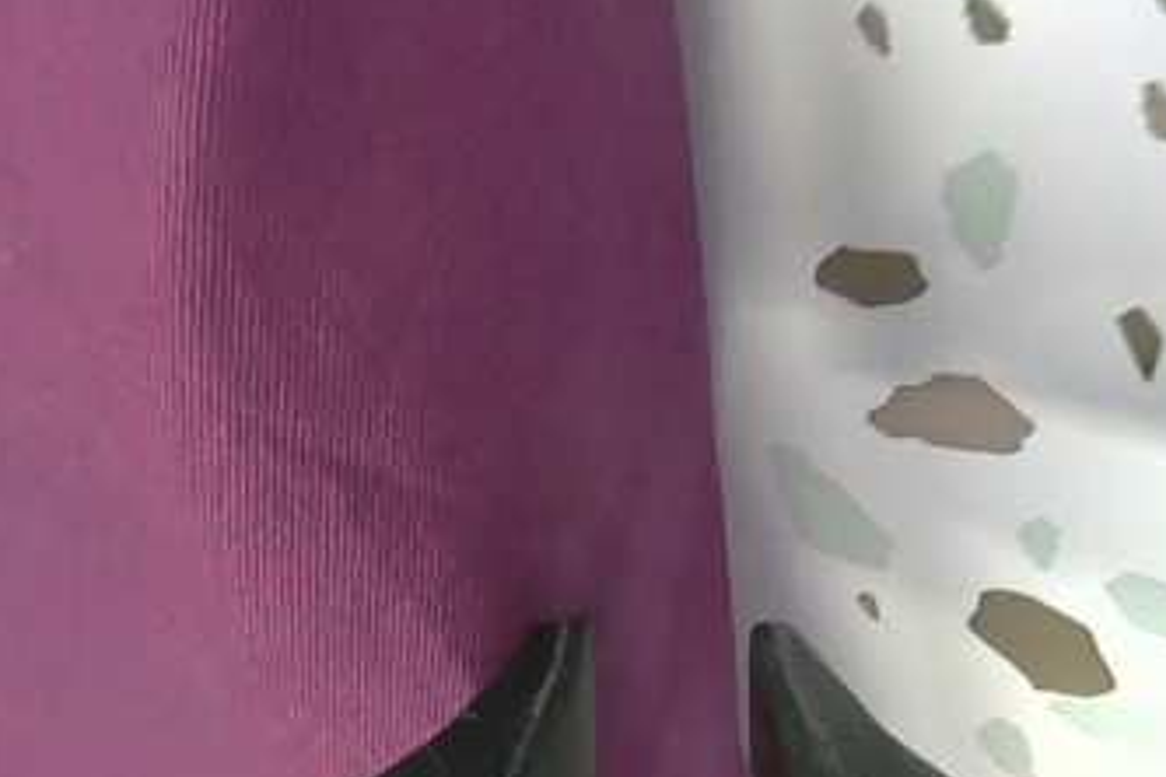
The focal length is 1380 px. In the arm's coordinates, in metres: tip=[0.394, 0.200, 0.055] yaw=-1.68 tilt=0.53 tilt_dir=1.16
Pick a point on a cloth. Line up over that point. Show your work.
Cloth: at (127, 152)
Going straight down, the gripper lands at: (695, 614)
Gap right in the picture ≈ -0.049 m
Gap up in the picture ≈ 0.053 m
Picture right, in the arm's axes = (cos(yaw), sin(yaw)) = (cos(-1.68), sin(-1.68)) = (-0.109, -0.994)
Picture up, in the arm's axes = (-sin(yaw), cos(yaw)) = (0.994, -0.109)
Move = gap right × picture right + gap up × picture up = -0.049 × (-0.109, -0.994) + 0.053 × (0.994, -0.109) = (0.058, 0.043) m
Goal = tip + move = (0.394, 0.200) + (0.058, 0.043) = (0.452, 0.243) m
Distance to move = √(0.058² + 0.043²) = 0.072 m
Lined up already (within 0.02 m)? 0.072 ≥ 0.02, so no
